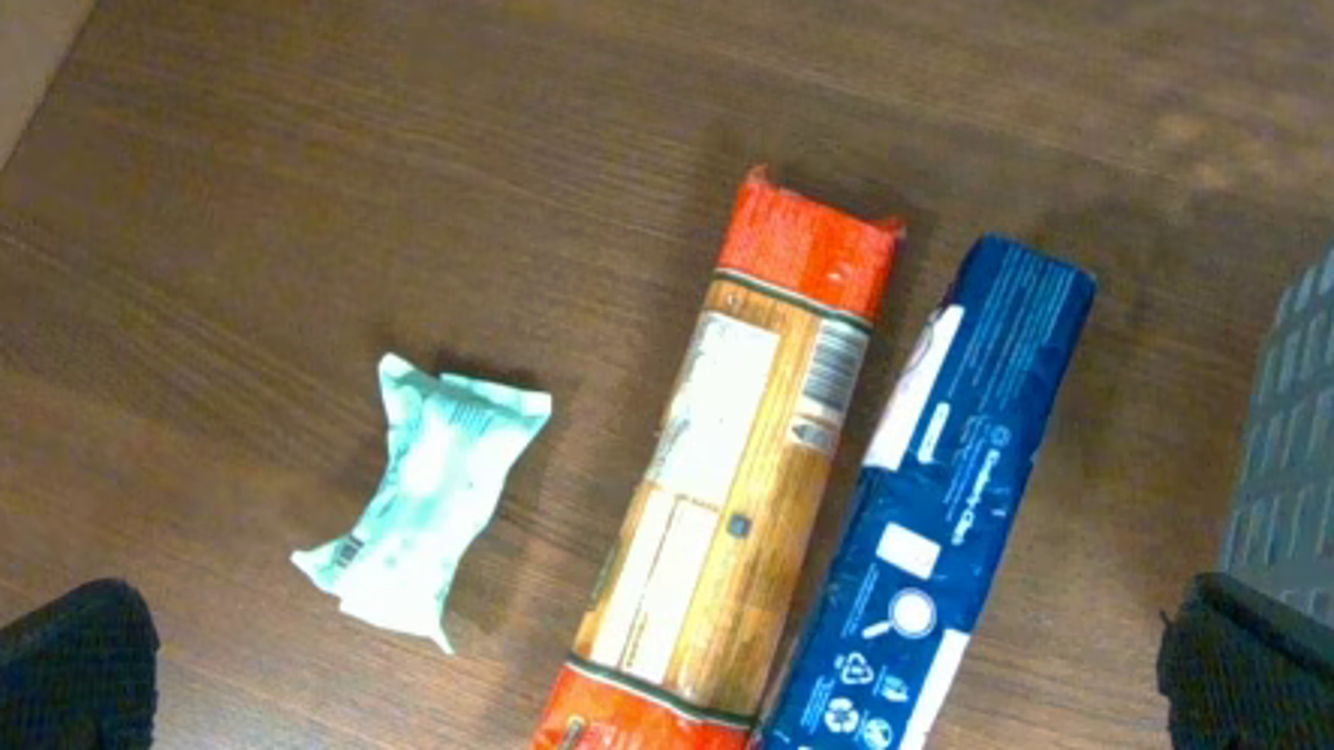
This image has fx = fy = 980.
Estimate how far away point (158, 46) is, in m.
0.563
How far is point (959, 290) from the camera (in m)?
0.409
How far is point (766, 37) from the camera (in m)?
0.530
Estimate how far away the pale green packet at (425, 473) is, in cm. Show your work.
Actual span: about 11.6 cm
Opposite edges: (365, 618), (466, 377)
Span in the image = sqrt((466 - 365)^2 + (618 - 377)^2) = 261 px
Depth = focal length * actual span / span in the image = 980 * 11.6 / 261 = 43.6 cm
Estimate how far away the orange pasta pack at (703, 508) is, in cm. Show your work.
Actual span: about 7.6 cm
Opposite edges: (643, 485), (806, 547)
Span in the image = sqrt((806 - 643)^2 + (547 - 485)^2) = 174 px
Depth = focal length * actual span / span in the image = 980 * 7.6 / 174 = 42.8 cm
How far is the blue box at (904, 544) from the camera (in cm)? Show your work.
Actual span: about 6.0 cm
Opposite edges: (846, 522), (992, 578)
Span in the image = sqrt((992 - 846)^2 + (578 - 522)^2) = 156 px
Depth = focal length * actual span / span in the image = 980 * 6.0 / 156 = 37.7 cm
